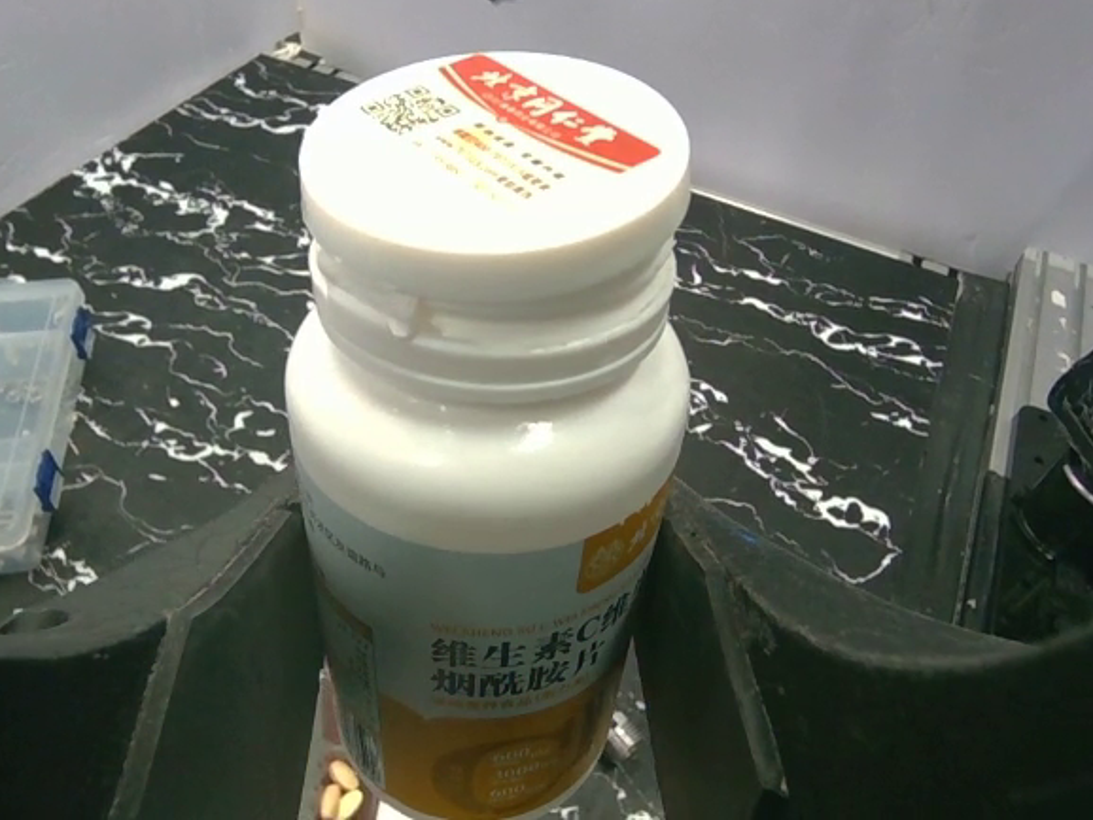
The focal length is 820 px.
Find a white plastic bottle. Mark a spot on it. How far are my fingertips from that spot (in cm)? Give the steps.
Where the fingertips would meet: pixel (478, 472), depth ≈ 14.9 cm
White plastic bottle: pixel (490, 424), depth ≈ 8.1 cm
Ahead = object depth − fingertip depth = 8.1 − 14.9 = -6.8 cm
Right of the fingertips ≈ 0.2 cm
Down from the fingertips ≈ -1.3 cm
Distance = √(ahead² + right² + down²) = √((-6.8)² + 0.2² + (-1.3)²) = 6.9 cm
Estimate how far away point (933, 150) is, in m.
0.652
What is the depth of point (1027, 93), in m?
0.595
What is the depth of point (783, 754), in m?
0.068
